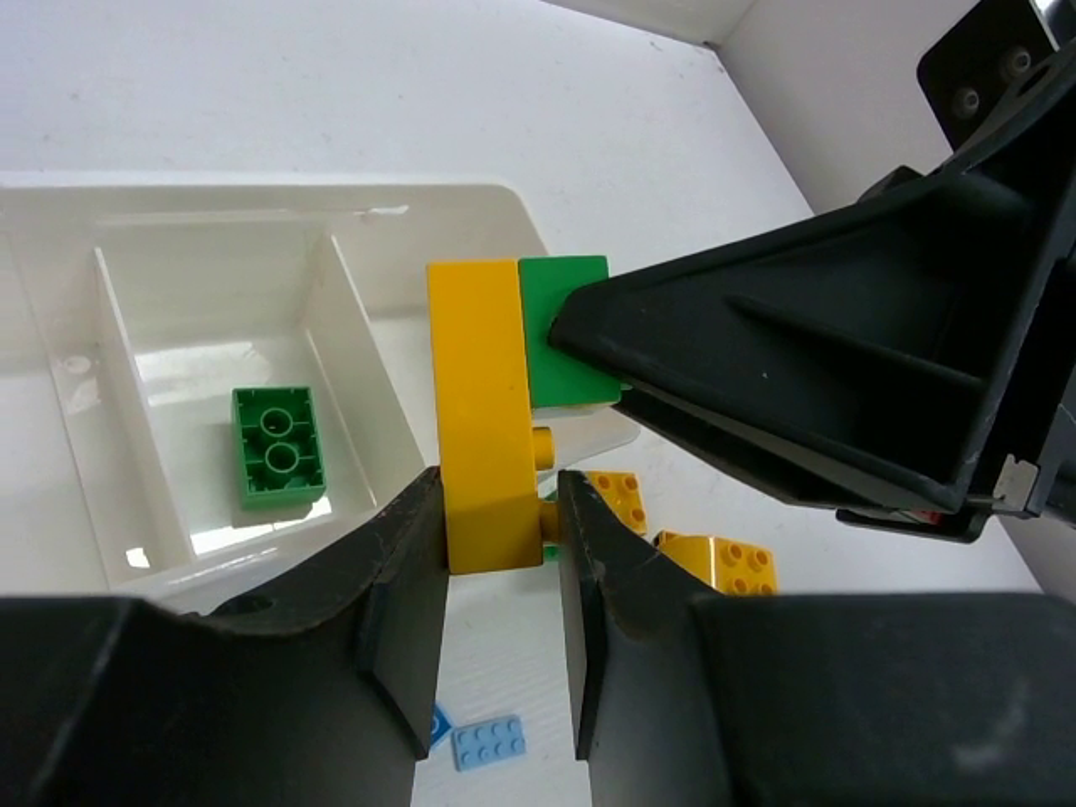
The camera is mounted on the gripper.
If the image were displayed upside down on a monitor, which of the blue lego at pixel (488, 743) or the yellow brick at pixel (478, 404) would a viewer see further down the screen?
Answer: The yellow brick.
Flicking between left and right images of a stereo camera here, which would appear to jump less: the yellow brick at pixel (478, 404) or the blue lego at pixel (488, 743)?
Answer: The blue lego.
